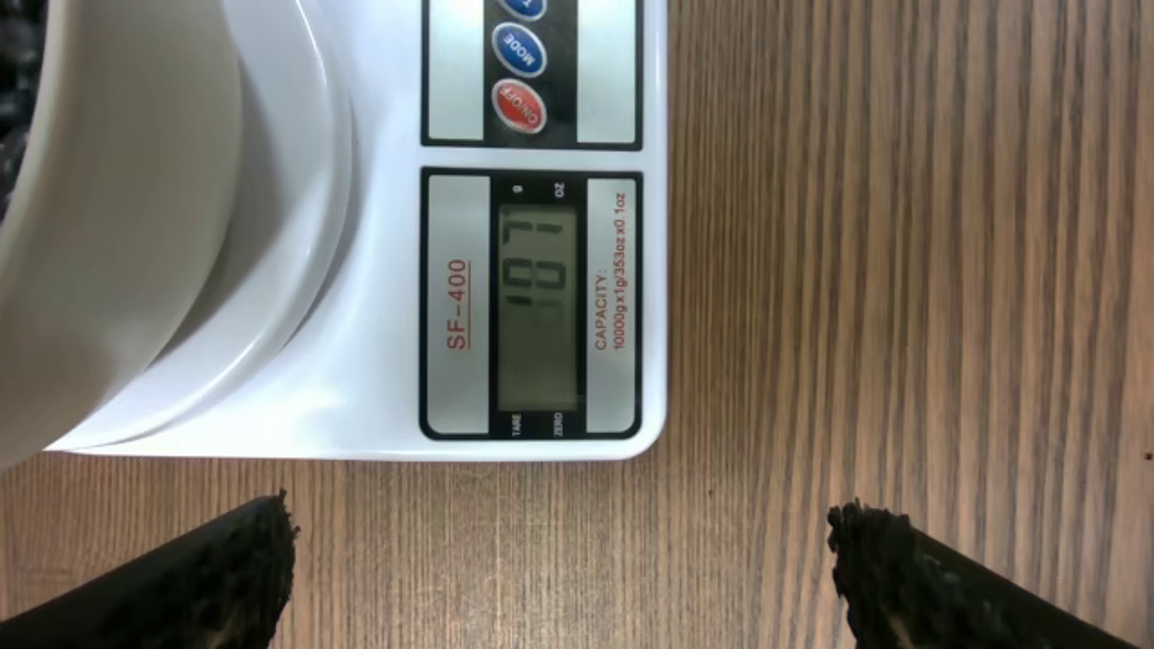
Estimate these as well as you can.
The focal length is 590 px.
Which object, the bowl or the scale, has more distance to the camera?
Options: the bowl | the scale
the scale
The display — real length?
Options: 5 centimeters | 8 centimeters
5 centimeters
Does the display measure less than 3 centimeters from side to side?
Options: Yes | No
Yes
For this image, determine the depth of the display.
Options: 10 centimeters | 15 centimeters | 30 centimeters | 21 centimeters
15 centimeters
